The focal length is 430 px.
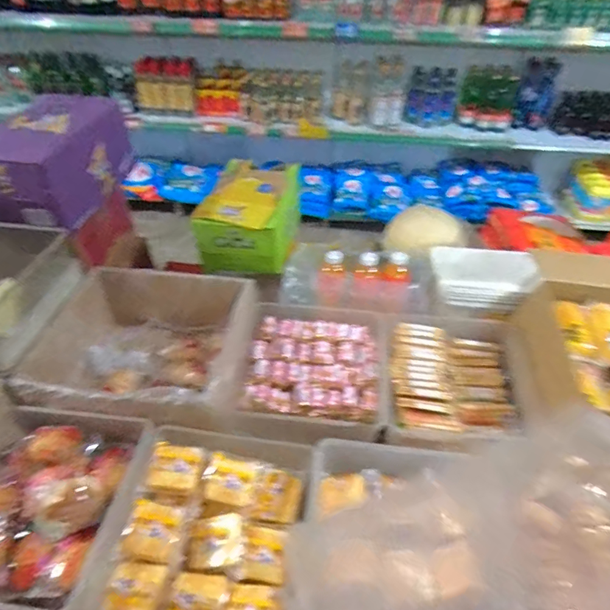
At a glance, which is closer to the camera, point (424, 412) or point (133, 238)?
point (424, 412)

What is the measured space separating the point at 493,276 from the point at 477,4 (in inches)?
53.14

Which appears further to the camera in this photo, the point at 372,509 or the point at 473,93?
the point at 473,93

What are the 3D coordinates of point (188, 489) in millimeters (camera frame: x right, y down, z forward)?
(-191, 303, 711)

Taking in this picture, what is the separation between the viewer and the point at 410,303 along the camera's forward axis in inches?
39.93

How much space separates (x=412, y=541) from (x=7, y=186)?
1.108 metres

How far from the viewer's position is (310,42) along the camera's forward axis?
1.914 metres

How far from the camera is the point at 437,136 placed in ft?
7.165

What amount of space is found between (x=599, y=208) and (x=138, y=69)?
234.6cm

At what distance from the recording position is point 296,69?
1.970 metres

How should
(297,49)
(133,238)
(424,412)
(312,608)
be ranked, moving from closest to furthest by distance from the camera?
(312,608) < (424,412) < (133,238) < (297,49)

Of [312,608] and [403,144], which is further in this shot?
[403,144]

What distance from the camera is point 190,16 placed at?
1853 millimetres

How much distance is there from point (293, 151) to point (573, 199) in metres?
1.497

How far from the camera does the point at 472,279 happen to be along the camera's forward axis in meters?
1.123

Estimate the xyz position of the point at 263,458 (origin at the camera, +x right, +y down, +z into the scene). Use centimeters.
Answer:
(-7.4, 27.1, 76.4)

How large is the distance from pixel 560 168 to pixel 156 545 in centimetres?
243.4

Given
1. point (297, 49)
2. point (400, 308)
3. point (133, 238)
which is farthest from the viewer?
point (297, 49)

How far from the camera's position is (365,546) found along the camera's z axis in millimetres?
666

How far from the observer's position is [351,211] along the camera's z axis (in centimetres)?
236.4

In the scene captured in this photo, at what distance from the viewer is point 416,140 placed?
2.208 metres

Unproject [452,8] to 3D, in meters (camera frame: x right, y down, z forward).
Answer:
(0.612, -1.236, 1.803)

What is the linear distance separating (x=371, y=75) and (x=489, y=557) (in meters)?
1.988
